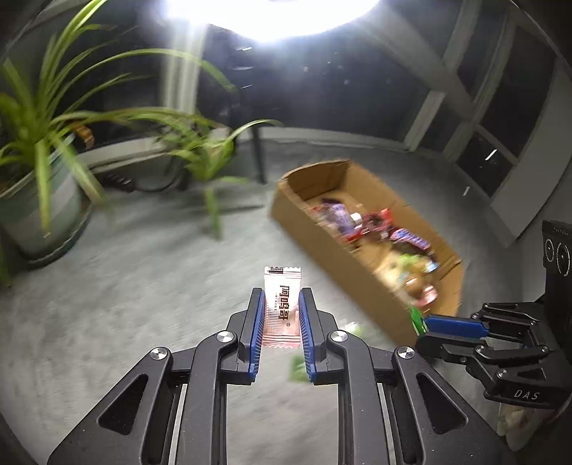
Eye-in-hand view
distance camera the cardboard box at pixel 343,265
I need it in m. about 0.223 meters
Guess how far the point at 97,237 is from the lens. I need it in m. about 0.198 meters
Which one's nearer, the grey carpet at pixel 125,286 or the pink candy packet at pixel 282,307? the pink candy packet
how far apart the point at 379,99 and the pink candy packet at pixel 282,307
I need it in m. about 0.701 meters
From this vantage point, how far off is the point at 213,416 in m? about 0.042 meters
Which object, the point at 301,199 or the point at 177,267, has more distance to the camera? the point at 301,199
